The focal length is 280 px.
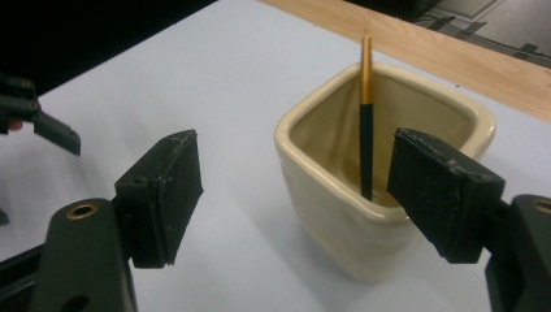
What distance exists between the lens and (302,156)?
0.429ft

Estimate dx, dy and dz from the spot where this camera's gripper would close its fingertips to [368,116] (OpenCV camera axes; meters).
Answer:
(0.043, -0.029, 0.046)

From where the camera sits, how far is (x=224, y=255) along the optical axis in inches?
8.69

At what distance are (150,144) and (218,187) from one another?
106mm

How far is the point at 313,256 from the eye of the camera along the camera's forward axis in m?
0.208

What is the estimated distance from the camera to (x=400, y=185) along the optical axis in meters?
0.097

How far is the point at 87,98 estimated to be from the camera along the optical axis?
0.378 metres

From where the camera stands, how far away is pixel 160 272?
8.71 inches

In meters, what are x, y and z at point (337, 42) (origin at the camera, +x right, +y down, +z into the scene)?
(0.079, -0.145, 0.360)

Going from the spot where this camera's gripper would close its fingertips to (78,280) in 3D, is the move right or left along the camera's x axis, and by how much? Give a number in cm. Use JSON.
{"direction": "left", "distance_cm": 4.4}

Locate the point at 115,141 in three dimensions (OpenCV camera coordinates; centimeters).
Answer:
(-18.2, -1.7, 32.0)

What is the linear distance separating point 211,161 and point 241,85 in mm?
113

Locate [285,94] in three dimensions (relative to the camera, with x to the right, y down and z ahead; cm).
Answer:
(1.1, -6.9, 31.9)

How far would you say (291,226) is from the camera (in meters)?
0.225

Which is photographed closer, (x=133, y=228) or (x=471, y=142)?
(x=133, y=228)

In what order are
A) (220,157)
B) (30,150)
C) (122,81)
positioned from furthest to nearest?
(122,81) → (30,150) → (220,157)

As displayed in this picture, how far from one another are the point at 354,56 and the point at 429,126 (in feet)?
0.685

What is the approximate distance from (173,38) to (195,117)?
0.622 ft

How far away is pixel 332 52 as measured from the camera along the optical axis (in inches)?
13.72

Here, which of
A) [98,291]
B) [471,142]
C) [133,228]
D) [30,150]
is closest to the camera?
[98,291]

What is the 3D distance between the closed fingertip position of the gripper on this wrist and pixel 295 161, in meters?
0.019

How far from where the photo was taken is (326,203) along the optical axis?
13.2cm

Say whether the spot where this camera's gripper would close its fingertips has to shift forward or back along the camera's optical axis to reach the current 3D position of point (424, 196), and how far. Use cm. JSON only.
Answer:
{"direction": "back", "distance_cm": 2.7}

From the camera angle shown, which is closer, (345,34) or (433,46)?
(433,46)

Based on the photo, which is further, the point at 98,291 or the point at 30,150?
the point at 30,150

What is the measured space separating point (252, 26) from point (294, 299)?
0.366 m

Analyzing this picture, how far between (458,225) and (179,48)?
0.424m
